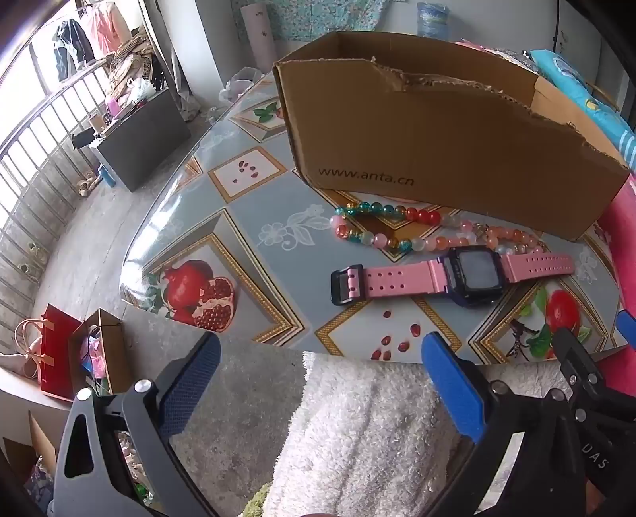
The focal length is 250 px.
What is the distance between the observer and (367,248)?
18.0cm

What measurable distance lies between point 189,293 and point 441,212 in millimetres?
217

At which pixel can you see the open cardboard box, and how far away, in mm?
[449,131], 115 mm

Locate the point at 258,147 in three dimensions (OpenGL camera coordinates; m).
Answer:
(-0.072, 0.148, -0.267)

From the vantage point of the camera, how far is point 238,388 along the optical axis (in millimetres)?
613

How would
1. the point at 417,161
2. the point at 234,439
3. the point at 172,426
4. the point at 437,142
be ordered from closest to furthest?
the point at 172,426 < the point at 437,142 < the point at 417,161 < the point at 234,439

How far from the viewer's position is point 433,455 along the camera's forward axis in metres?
0.114

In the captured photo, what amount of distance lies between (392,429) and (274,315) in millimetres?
109

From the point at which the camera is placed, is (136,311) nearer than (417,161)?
No

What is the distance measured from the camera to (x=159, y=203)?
246 millimetres

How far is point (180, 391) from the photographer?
7.7 centimetres

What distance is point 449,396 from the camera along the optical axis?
80mm

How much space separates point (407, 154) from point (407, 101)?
0.042m

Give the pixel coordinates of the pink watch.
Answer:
[453,274]

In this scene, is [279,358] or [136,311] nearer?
[279,358]

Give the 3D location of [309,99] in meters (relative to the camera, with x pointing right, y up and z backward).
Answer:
(-0.006, 0.104, -0.125)

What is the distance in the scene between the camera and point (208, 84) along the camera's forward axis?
1.282 m

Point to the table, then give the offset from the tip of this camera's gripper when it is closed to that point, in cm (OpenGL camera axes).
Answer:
[247, 222], offset (-6.3, 7.6, -7.8)

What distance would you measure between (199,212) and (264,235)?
3.44 inches

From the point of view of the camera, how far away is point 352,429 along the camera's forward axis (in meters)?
0.124
